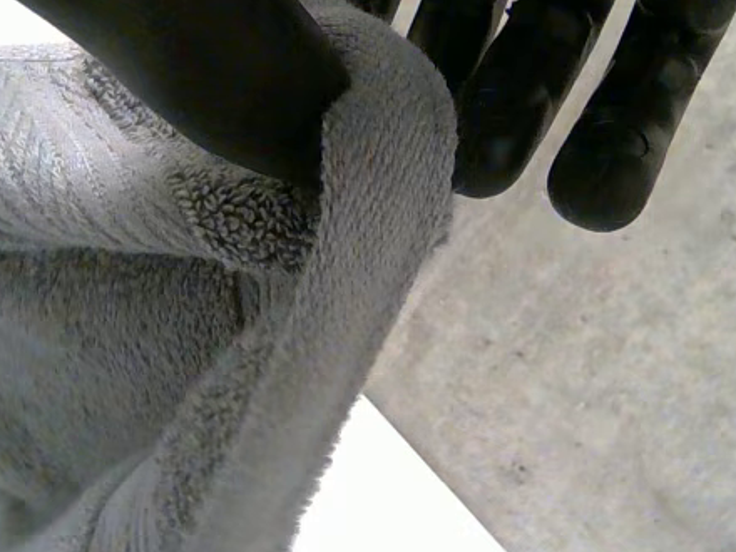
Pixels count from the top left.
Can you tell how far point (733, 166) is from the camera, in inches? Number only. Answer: 23.1
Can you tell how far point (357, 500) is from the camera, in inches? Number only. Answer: 25.4
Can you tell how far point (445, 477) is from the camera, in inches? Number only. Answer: 29.2
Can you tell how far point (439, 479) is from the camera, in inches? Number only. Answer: 29.3
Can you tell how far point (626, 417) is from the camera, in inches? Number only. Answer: 25.2
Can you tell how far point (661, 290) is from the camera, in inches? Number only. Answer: 24.5
